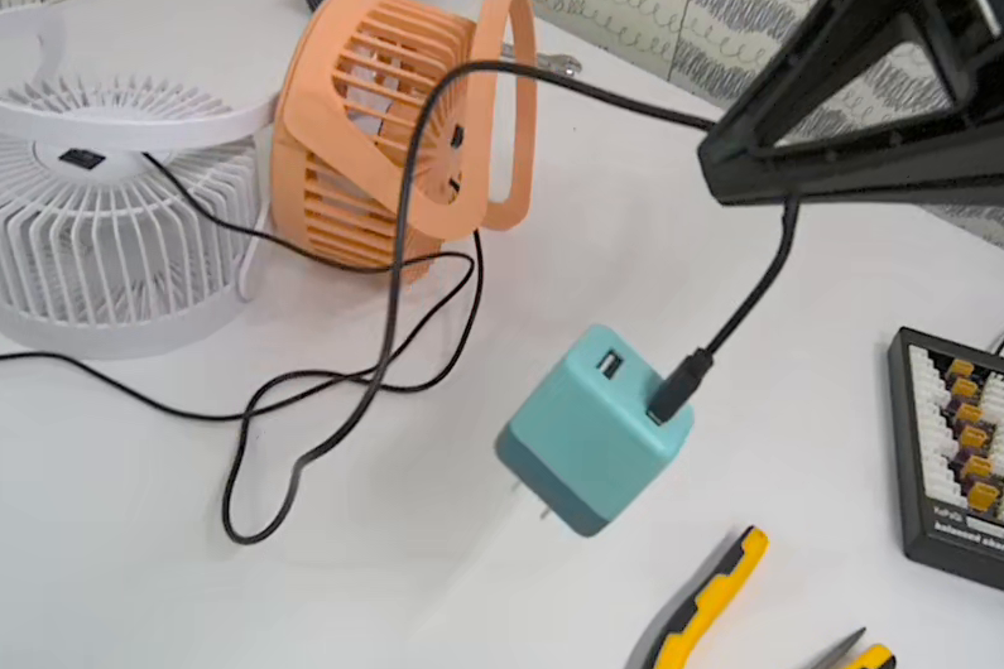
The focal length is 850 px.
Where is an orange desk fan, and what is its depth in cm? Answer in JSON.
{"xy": [376, 47], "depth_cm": 37.8}
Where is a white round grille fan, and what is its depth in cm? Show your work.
Pixel: (99, 268)
Opposite edges: (85, 357), (99, 79)
Apparent size = √((99 − 85)² + (357 − 79)²) = 278 px
Physical size ≈ 12.6 cm
Depth = focal length × physical size / apparent size = 850 × 12.6 / 278 = 38.5 cm
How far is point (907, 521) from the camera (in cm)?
40.1
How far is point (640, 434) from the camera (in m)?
0.230
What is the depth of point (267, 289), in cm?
43.3
